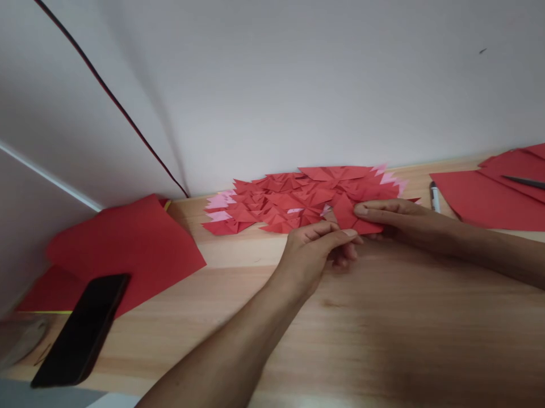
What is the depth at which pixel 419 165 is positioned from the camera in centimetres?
33.9

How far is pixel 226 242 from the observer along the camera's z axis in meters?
0.322

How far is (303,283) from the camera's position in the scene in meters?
0.179

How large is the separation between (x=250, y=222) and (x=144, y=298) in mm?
230

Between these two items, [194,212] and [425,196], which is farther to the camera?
[194,212]

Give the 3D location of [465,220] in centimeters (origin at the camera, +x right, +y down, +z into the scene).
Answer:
(26.5, 3.1, 25.0)

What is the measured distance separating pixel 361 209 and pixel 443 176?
8.59 inches

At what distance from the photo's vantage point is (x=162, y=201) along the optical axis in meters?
0.452

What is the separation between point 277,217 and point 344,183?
5.76 inches

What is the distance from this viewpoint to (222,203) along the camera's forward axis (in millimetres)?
385

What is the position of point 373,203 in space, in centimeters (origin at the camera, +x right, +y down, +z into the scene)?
(12.8, -0.1, 23.0)

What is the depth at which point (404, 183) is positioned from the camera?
0.303m

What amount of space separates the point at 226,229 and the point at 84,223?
0.357 meters

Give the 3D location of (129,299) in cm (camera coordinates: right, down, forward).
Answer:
(-23.3, 20.7, 29.0)

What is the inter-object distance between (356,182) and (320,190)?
6.6 centimetres

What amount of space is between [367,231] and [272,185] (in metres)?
0.202

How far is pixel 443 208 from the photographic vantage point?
0.888ft

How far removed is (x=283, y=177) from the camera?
0.356 m

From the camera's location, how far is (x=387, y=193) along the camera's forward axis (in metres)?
0.301
